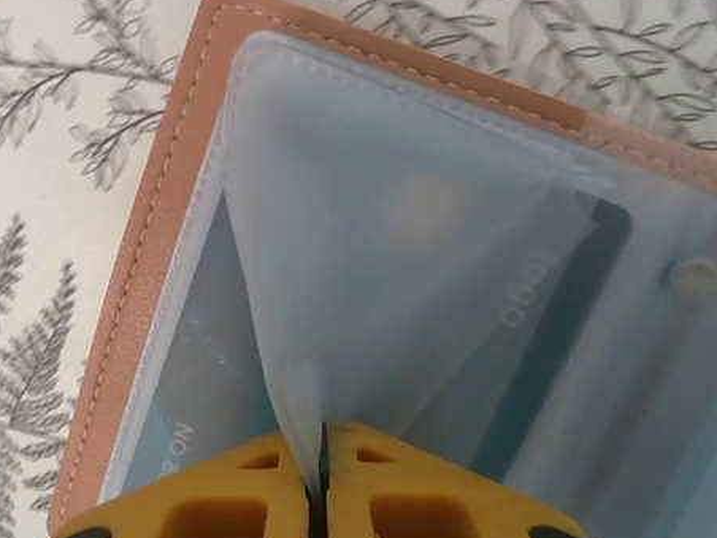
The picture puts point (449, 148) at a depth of 92mm.
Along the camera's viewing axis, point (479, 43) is 90mm out.
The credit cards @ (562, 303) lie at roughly 95mm from the camera.
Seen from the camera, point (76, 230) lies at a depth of 106mm.
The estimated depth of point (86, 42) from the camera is 99mm.
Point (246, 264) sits 101mm from the camera.
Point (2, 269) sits 110mm from the camera.
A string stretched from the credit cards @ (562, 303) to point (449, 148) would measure 28mm.
